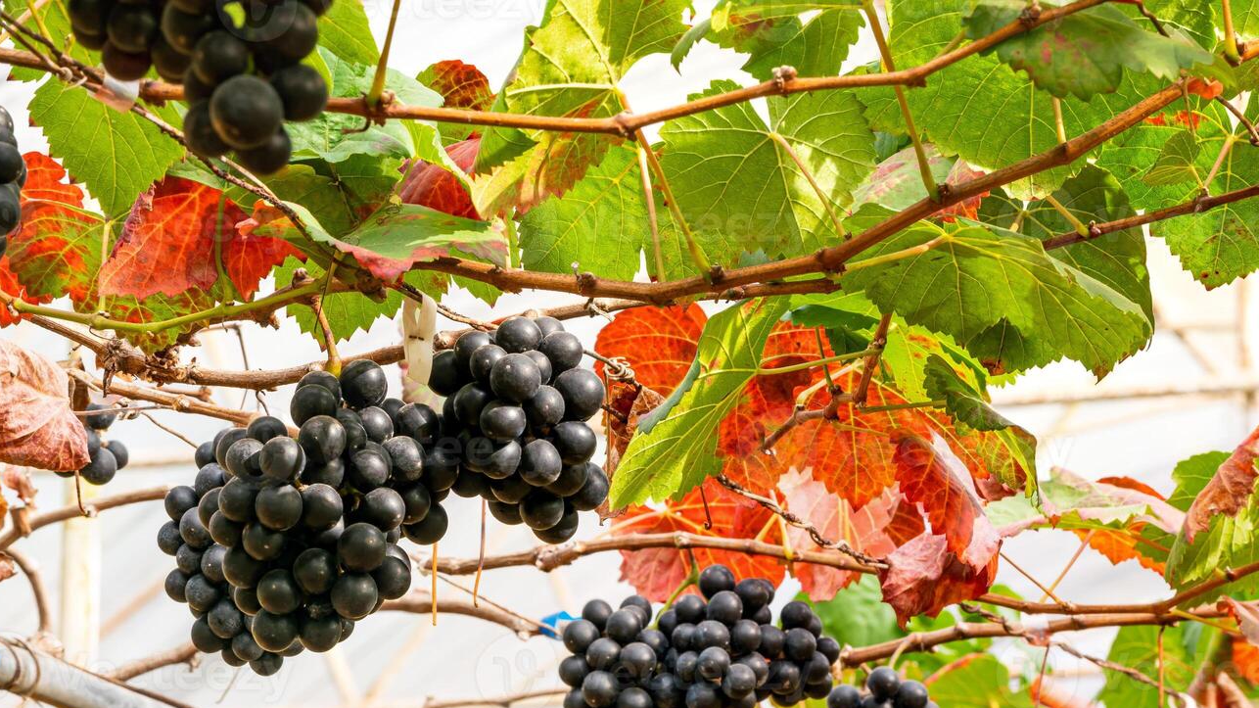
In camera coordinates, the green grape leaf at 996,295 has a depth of 101 cm.
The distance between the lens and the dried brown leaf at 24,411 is 97 cm.
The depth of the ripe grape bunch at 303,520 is 87 cm.
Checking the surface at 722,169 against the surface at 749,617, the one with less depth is the surface at 722,169.
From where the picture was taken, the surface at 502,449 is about 90 cm away.
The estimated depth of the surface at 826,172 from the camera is 106 cm.
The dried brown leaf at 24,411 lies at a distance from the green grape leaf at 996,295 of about 47 cm.
